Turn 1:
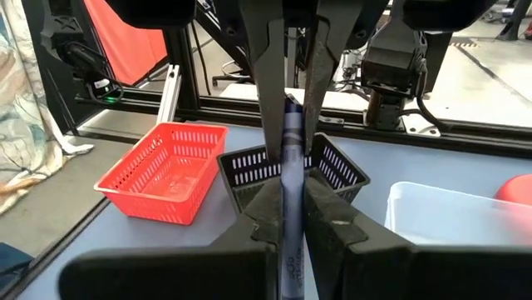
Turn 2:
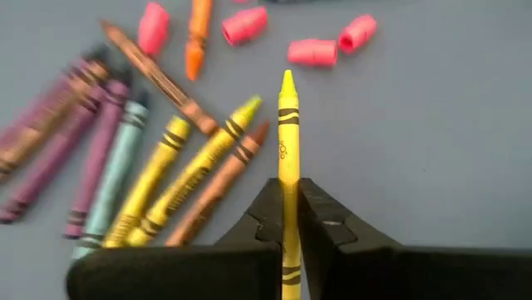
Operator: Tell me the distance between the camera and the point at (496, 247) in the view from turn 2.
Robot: roughly 125 millimeters
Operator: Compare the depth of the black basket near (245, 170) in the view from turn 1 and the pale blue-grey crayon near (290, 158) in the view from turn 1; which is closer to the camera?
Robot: the pale blue-grey crayon
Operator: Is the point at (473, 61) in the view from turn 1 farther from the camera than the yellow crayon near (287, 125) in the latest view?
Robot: yes
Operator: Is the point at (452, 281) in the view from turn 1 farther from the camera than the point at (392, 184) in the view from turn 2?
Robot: no
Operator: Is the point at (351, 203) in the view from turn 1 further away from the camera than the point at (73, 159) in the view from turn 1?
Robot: no
